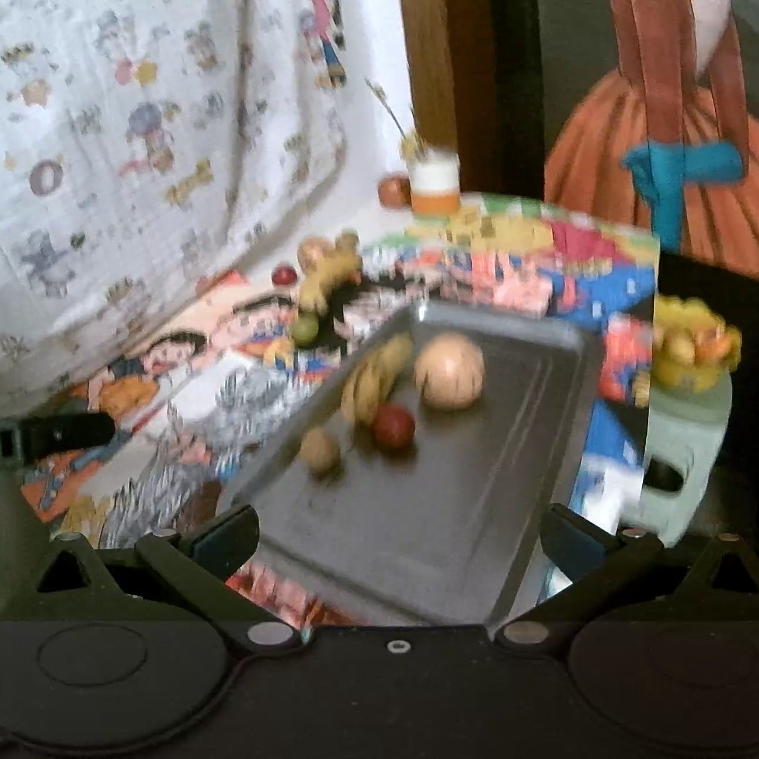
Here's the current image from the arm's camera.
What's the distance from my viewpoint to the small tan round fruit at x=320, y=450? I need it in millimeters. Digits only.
288
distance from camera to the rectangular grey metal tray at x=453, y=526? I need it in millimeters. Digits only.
257
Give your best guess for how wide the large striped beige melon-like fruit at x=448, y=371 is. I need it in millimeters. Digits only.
53
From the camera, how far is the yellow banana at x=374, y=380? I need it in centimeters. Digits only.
32.9
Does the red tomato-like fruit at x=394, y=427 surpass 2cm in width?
yep
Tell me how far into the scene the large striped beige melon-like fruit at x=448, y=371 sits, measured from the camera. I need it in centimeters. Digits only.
30.8
